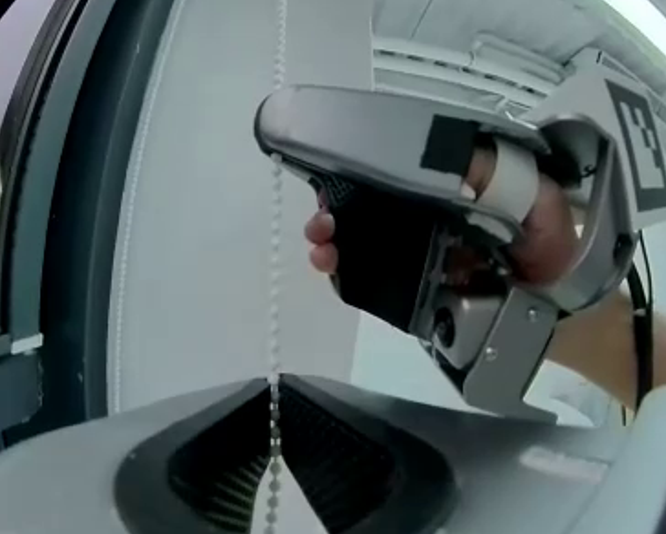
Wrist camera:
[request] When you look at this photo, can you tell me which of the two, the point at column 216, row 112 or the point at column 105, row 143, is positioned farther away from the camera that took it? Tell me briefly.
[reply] The point at column 216, row 112 is the more distant one.
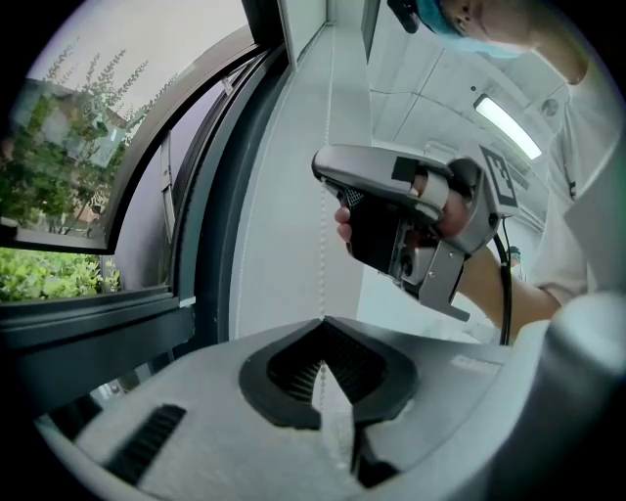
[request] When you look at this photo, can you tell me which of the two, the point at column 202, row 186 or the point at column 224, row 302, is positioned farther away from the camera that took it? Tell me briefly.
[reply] The point at column 224, row 302 is the more distant one.
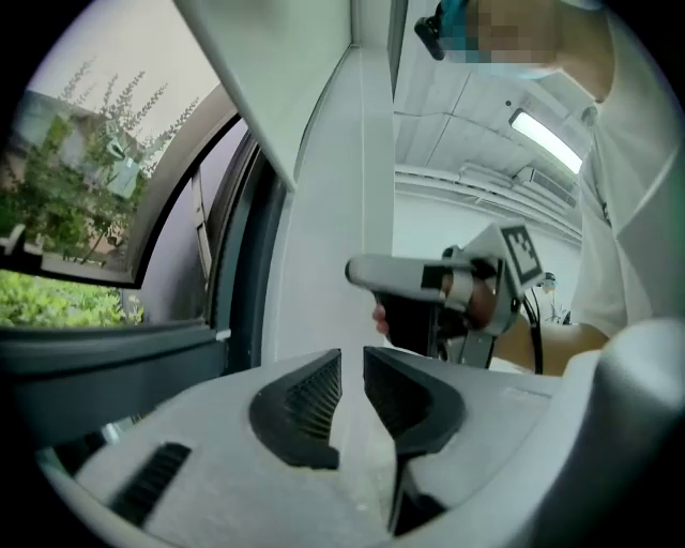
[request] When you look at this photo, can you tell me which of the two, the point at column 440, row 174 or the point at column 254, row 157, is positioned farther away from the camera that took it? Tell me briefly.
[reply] The point at column 440, row 174 is the more distant one.
